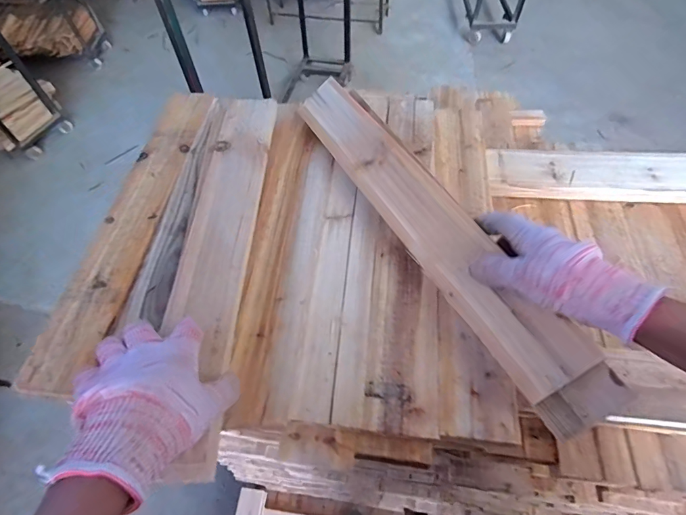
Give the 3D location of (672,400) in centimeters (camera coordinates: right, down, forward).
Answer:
(33.0, 14.4, 40.8)

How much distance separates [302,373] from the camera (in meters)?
0.407

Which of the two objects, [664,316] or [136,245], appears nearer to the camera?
[664,316]

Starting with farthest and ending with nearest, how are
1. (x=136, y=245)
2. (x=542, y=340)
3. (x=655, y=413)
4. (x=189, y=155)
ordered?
(x=189, y=155) > (x=136, y=245) > (x=655, y=413) > (x=542, y=340)

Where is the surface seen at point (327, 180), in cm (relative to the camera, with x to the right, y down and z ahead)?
(-2.2, -10.6, 55.1)

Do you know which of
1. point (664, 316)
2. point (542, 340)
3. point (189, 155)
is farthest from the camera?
point (189, 155)

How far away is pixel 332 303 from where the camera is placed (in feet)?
1.472

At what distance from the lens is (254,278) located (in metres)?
0.468

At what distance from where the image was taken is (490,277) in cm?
38.3

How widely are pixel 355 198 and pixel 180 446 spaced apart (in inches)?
13.88

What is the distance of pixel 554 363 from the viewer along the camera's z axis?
354 mm

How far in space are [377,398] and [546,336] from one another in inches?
6.49

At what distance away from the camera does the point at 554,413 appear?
35.4 centimetres

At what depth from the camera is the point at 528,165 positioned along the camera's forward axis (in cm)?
59.8

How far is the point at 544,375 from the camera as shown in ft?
1.159

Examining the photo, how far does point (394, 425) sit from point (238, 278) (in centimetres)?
21.9

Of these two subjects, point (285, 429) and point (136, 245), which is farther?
point (136, 245)

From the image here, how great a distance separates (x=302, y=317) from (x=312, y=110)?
32.4 centimetres

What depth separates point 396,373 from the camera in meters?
0.403

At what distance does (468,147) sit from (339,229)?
235mm

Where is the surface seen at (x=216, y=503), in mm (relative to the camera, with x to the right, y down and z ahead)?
(-573, 1117, 1790)

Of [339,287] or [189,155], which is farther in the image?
[189,155]

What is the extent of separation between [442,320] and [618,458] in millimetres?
221
